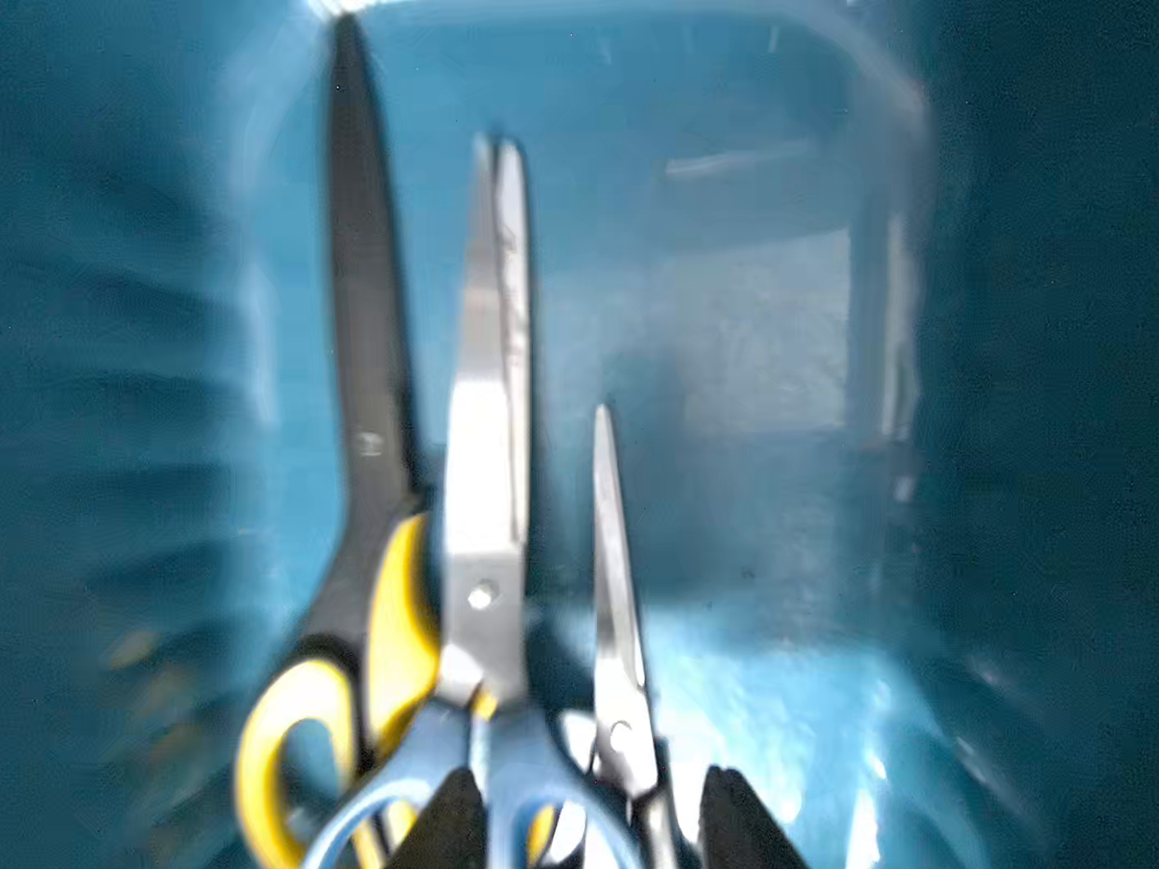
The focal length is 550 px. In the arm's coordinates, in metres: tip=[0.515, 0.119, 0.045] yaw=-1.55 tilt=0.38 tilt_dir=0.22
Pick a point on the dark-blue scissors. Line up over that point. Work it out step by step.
Dark-blue scissors: at (527, 778)
Where the gripper would land: (634, 739)
Error right in the picture ≈ -0.020 m
Error up in the picture ≈ -0.003 m
Picture right, in the arm's axes = (cos(yaw), sin(yaw)) = (cos(-1.55), sin(-1.55)) = (0.021, -1.000)
Picture up, in the arm's axes = (-sin(yaw), cos(yaw)) = (1.000, 0.021)
Move = error right * picture right + error up * picture up = -0.020 * (0.021, -1.000) + (-0.003) * (1.000, 0.021) = (-0.003, 0.020) m
Goal = tip + move = (0.515, 0.119) + (-0.003, 0.020) = (0.512, 0.139) m
Length of the move = sqrt((-0.003)^2 + 0.020^2) = 0.02022 m
Lined up to begin with (within 0.02 m)? 0.02022 >= 0.02, so no
